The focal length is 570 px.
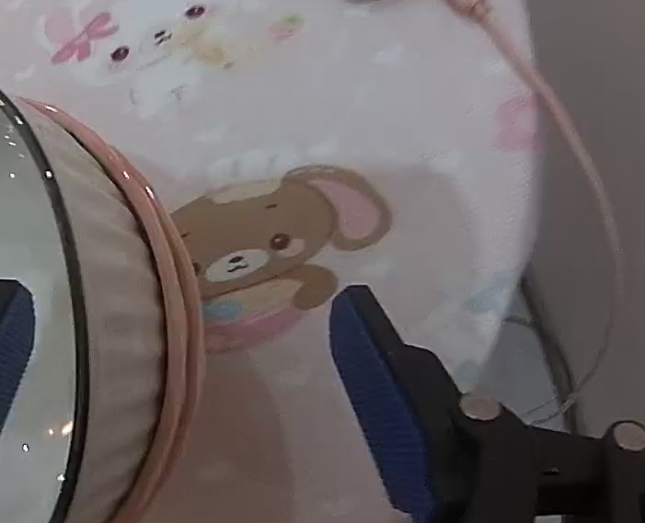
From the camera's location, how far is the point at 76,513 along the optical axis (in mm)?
77

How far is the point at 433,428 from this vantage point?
0.279 feet

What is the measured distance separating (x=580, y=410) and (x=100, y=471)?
82.0cm

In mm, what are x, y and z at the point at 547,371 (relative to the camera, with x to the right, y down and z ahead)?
(348, 177, 807)

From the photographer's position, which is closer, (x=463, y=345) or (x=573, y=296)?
(x=463, y=345)

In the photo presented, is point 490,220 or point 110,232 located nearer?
point 110,232

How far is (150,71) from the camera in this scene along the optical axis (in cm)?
19.4

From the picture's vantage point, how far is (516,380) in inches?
32.00

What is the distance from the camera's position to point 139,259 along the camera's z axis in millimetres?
101

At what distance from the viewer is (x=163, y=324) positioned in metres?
0.105

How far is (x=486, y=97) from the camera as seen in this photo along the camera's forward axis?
17.8 cm

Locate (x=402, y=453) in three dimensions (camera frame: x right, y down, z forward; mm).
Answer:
(14, 31, 89)

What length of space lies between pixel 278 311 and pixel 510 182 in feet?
0.271

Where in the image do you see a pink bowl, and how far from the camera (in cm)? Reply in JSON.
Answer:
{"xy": [178, 323], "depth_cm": 10.8}

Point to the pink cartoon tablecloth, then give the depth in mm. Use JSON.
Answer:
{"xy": [270, 102], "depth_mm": 186}

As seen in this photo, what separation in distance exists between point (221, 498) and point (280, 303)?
0.212 feet

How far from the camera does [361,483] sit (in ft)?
0.532

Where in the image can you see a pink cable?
(564, 130)

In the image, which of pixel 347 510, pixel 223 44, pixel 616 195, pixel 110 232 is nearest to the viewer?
pixel 110 232

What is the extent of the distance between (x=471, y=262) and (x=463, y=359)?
2.9 centimetres
